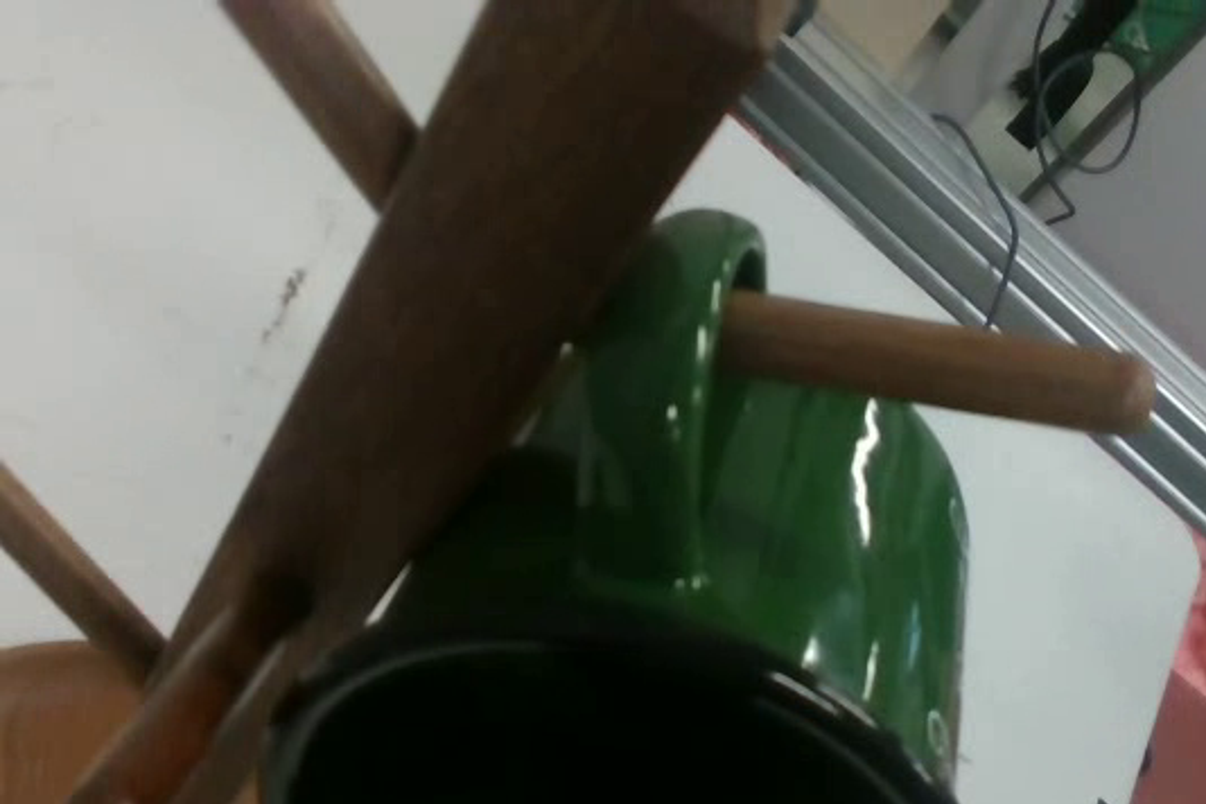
Which half of a non-mirrored copy of this photo contains the wooden peg, left or right?
a: left b: right

b: right

With sorted(objs, key=lambda o: o.x), would the wooden peg appear after or before a detection at the image's centre column?
a: before b: after

b: after

